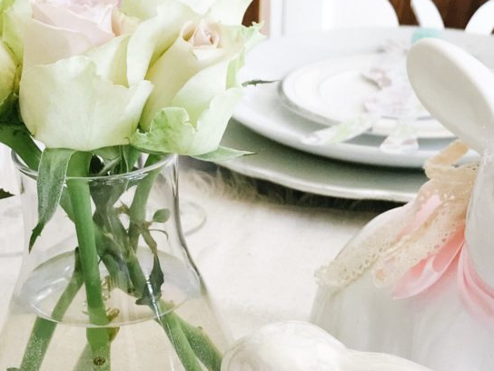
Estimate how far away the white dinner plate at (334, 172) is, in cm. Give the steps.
Edge pixels: (224, 138), (419, 189)
Physical size ≈ 16.4 cm
Apparent size = √((419 − 224)² + (189 − 138)²) = 202 px
Focal length ≈ 1010 px
Distance from the camera = focal length × physical size / apparent size = 1010 × 16.4 / 202 = 82.0 cm
